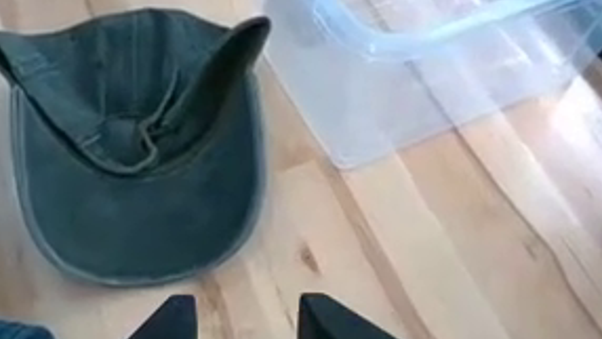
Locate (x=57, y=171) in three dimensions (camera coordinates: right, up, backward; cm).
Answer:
(-15.7, -0.1, -42.5)

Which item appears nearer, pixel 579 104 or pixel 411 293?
pixel 411 293

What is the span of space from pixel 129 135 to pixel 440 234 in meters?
0.22

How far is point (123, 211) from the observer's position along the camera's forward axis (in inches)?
17.22

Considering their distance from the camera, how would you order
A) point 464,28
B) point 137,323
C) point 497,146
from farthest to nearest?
point 497,146
point 137,323
point 464,28

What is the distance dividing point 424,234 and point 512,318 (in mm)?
75

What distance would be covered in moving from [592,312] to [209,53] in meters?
0.29

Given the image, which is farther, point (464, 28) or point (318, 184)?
point (318, 184)

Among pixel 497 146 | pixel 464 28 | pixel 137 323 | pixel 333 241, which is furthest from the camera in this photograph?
pixel 497 146

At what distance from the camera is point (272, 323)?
42.4 cm

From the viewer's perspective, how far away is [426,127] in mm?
488

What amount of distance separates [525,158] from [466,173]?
45 mm

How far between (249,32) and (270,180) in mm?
101

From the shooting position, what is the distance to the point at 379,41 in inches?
14.12

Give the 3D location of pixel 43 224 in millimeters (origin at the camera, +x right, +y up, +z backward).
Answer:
(-157, -33, -400)

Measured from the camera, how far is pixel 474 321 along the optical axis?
440mm

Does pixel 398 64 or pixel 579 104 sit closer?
pixel 398 64

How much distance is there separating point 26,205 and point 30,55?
4.52 inches

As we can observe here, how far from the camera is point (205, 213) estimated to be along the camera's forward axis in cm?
43.8

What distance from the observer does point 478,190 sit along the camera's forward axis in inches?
19.42

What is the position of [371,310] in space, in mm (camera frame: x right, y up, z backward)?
(43, -89, -436)

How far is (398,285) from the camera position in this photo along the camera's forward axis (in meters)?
0.45

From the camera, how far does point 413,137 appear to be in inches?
19.50
